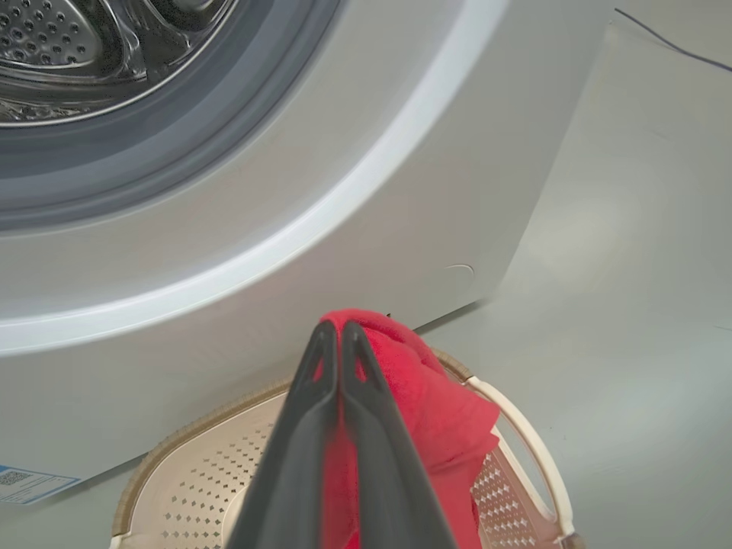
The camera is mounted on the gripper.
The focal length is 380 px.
How far away from the viewer does point [400, 95] sit?
[a] 173 millimeters [b] 246 millimeters [c] 121 millimeters
[a] 173 millimeters
How far from the camera would you say point [395, 120] is?
[a] 179 millimeters [b] 371 millimeters [c] 42 millimeters [d] 86 millimeters
[a] 179 millimeters
Estimate the distance between the camera and point [94, 316].
[a] 40 millimeters [b] 88 millimeters [c] 193 millimeters
[c] 193 millimeters
